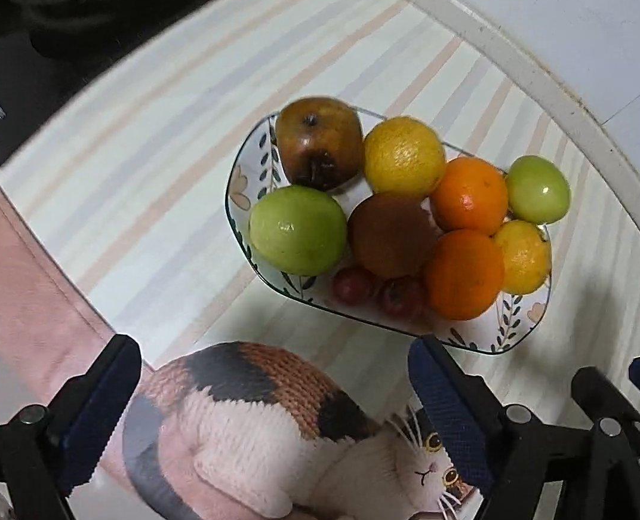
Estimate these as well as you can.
Prompt: Which one is closer to the lens, the spot at pixel (501, 41) or the spot at pixel (414, 442), in this image? Answer in a sentence.
Response: Of the spot at pixel (501, 41) and the spot at pixel (414, 442), the one in front from the camera's view is the spot at pixel (414, 442).

Prompt: Depth estimate for the spot at pixel (176, 22), please. Answer in a sentence.
Response: From the look of it, the spot at pixel (176, 22) is 29.0 centimeters from the camera.

Prompt: Length of the straight line joining the spot at pixel (94, 339) and the spot at pixel (176, 37)? Answer in a sentence.
Response: The vector from the spot at pixel (94, 339) to the spot at pixel (176, 37) has a length of 28.4 centimeters.

Prompt: I want to know how far the spot at pixel (94, 339) is from the camera. Answer in a sentence.
Response: Relative to the camera, the spot at pixel (94, 339) sits at a depth of 21.7 centimeters.

